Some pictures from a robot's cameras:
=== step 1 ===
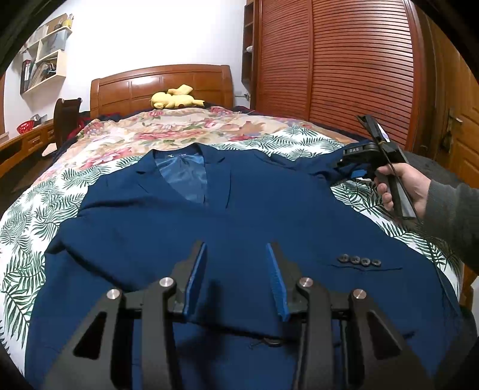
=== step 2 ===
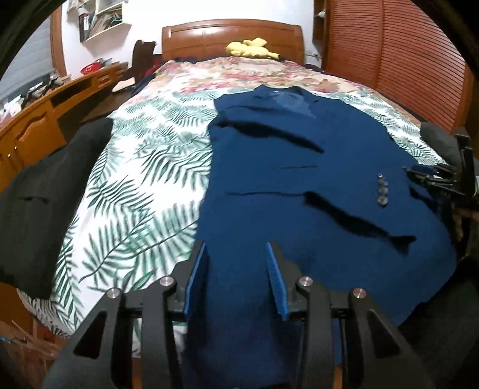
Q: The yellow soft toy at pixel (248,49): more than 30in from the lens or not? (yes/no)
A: Yes
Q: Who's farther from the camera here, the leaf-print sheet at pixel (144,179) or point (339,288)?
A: The leaf-print sheet at pixel (144,179)
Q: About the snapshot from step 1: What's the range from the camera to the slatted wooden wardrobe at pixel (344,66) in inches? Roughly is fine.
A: 26in
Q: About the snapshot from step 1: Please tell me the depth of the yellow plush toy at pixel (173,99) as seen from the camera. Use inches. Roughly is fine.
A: 54in
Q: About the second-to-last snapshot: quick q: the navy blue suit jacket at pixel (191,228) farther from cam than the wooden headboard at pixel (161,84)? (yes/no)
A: No
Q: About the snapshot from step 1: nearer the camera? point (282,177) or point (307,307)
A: Point (307,307)
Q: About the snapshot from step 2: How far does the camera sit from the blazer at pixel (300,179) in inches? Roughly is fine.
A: 8in
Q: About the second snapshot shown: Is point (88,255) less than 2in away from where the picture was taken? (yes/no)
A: No
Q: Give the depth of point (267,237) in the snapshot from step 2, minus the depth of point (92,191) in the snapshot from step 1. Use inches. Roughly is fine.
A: -6in
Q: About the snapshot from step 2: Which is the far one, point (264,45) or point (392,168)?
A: Point (264,45)
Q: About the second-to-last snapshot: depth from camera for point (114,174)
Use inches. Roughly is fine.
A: 14in
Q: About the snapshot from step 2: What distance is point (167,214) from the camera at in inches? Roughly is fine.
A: 7in
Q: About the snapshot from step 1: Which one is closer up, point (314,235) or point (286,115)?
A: Point (314,235)
